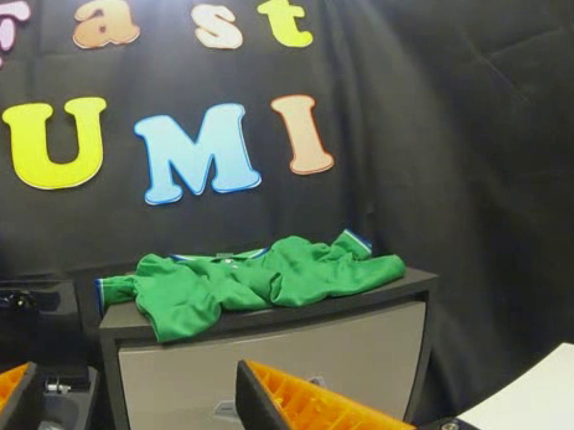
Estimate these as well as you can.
### is the spot at pixel <327, 165> closer than 67 cm to the camera
No.

### Tell me the distance between the camera and the spot at pixel <0, 128>.
Approx. 94.2 cm.

### Given the spot at pixel <198, 393> and the spot at pixel <362, 77>, return the one closer to the camera.
The spot at pixel <198, 393>.

### Determine whether the spot at pixel <210, 206> is located at a distance greater than 86 cm from the camera.
Yes.

### How far is the spot at pixel <0, 128> from the spot at pixel <73, 8>?
Approx. 56.0 cm.

